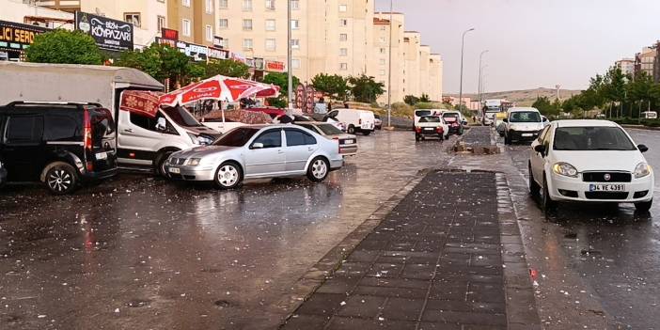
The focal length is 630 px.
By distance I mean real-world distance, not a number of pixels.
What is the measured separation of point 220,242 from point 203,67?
2916 cm

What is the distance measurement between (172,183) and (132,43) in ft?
76.9

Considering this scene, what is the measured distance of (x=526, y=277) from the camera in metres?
6.39

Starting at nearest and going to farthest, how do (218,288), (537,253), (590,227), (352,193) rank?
(218,288) < (537,253) < (590,227) < (352,193)

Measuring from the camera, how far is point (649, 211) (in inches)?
425

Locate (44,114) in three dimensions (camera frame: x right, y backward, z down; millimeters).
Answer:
(-5840, -12992, -1039)

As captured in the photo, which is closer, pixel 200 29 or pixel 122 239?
pixel 122 239

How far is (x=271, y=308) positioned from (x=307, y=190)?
8.57 metres

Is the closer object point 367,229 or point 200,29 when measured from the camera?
point 367,229

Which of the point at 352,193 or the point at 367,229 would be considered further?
the point at 352,193

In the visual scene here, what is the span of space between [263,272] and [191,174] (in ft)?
24.1

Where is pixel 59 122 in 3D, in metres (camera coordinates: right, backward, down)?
(-5.53, -12.98, -0.86)

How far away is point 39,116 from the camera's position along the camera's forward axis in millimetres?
12992

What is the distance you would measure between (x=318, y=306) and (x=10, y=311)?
104 inches

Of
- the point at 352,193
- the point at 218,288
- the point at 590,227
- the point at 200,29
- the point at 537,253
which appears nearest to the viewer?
the point at 218,288

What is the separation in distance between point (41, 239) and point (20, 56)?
22098mm

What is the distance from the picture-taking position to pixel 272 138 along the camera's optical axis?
1477cm

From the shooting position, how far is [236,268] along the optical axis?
275 inches

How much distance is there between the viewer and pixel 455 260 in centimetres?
708

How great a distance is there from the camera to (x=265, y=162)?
570 inches

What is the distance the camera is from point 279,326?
16.3ft

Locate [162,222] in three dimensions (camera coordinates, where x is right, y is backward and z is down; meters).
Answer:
(-2.63, -9.94, 0.90)

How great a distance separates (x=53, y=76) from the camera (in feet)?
54.4
